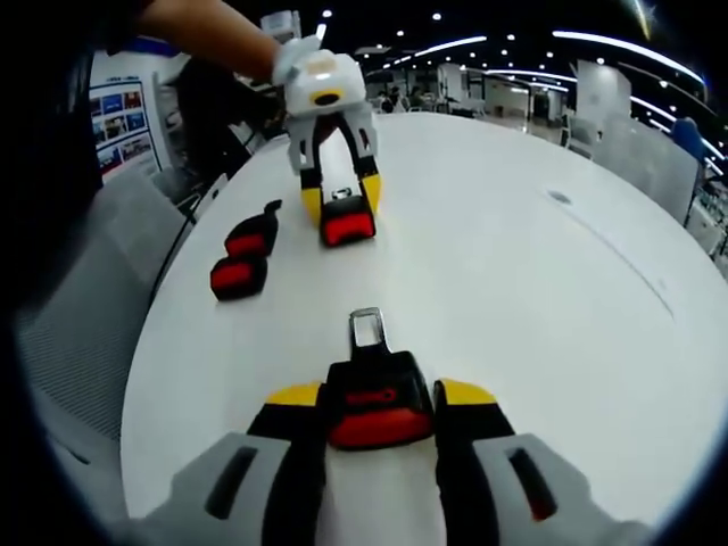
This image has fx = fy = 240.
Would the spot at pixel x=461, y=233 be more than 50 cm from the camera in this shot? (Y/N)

N

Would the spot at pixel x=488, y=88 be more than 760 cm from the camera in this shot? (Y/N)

N

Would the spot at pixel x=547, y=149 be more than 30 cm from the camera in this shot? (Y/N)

Y

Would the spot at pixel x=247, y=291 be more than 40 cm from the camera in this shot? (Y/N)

N

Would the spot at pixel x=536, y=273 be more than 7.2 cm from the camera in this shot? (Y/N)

Y

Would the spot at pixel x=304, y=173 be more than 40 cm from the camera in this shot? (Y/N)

N

